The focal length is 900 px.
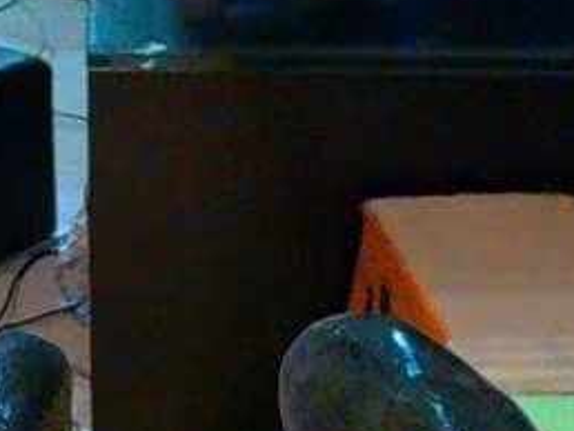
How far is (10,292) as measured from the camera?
1254 millimetres

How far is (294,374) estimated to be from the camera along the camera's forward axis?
10.3 cm

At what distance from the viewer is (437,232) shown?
684 millimetres

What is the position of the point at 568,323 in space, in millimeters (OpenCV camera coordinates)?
(172, 69, 598)

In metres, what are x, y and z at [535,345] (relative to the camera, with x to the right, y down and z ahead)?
(0.147, 0.079, 0.573)

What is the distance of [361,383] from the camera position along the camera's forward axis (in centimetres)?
8.8

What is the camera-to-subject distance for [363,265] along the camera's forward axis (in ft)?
2.38

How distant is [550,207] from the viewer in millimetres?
732

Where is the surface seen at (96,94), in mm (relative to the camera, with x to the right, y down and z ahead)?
(-140, -89, 669)

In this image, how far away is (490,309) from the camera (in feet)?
1.98

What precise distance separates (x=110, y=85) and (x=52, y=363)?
23.55 inches

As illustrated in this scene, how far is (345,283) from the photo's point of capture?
0.78m

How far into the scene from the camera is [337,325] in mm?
99
